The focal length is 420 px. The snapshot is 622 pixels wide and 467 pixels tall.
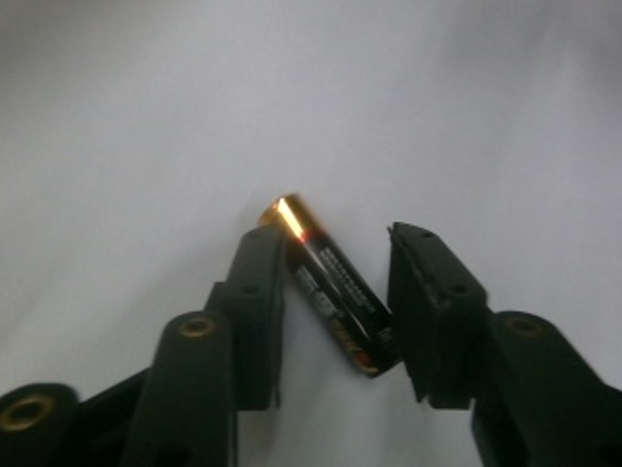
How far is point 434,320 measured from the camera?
7.3 centimetres

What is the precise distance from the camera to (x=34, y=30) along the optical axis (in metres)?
0.13

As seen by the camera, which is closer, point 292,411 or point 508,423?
point 508,423

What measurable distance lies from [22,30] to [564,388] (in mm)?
164

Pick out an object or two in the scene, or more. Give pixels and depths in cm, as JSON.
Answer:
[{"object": "battery", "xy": [333, 292], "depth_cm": 10.2}]

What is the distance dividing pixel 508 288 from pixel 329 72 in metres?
0.09

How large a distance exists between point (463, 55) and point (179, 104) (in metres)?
0.11

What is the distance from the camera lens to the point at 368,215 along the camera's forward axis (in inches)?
5.04

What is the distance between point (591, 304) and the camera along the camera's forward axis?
132 mm

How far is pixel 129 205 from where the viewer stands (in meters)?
0.11

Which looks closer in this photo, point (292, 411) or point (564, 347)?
point (564, 347)

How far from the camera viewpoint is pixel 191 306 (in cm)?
10.8

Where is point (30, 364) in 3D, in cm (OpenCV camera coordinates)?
(-6.5, 3.0, 9.5)

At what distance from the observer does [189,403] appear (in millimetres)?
52

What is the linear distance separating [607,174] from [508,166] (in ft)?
0.13

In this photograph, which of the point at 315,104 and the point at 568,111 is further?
the point at 568,111

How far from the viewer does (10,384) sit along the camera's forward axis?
3.64 inches

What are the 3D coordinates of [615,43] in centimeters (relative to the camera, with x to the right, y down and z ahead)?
(12.8, -8.0, 18.2)
